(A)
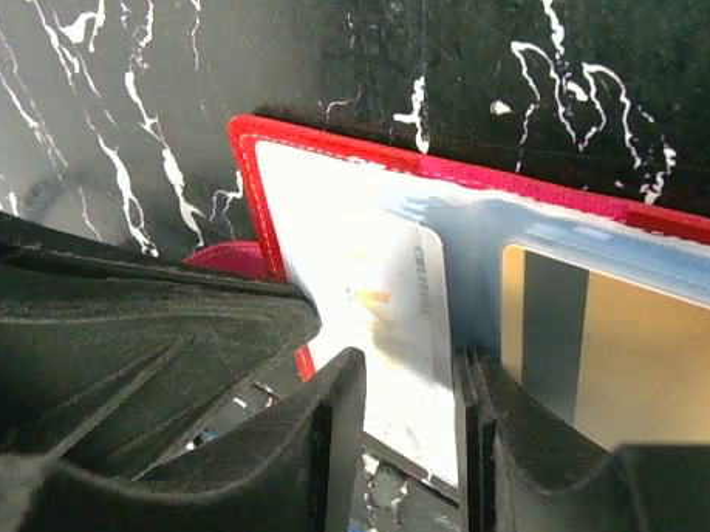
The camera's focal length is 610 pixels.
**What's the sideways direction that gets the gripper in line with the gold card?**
Right.

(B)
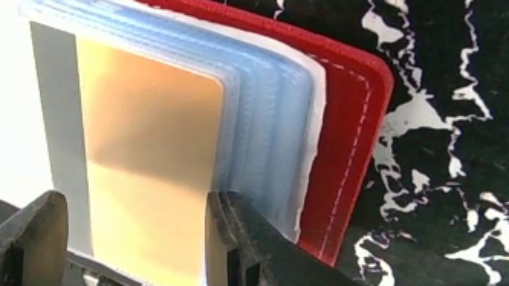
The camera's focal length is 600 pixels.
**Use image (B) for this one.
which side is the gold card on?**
Left.

